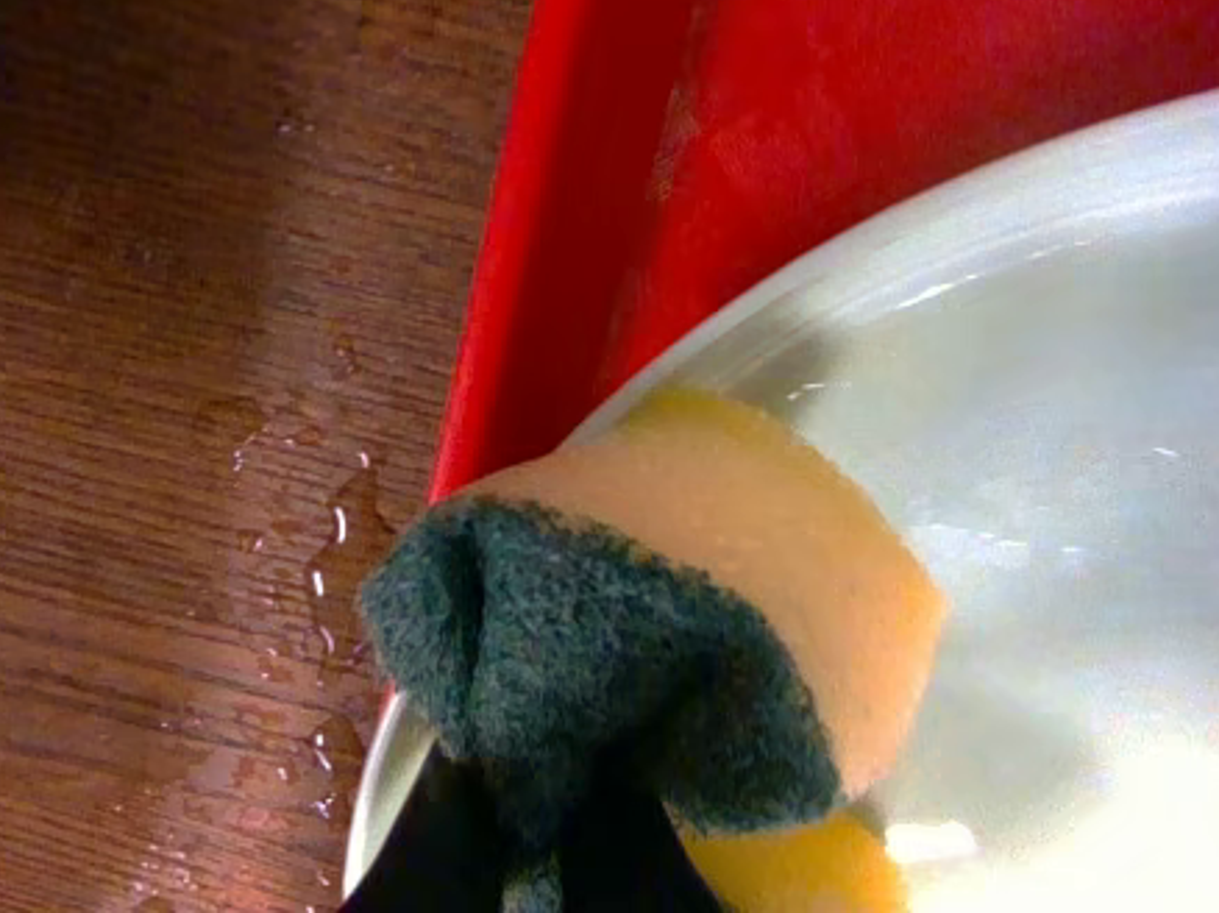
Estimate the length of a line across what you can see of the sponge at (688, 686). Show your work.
Real size ≈ 3.7 cm
Edge pixels: (570, 450), (761, 830)
Apparent size = √((761 - 570)² + (830 - 450)²) = 425 px
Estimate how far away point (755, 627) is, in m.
0.071
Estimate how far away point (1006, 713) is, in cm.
10.5
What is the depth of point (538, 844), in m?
0.071
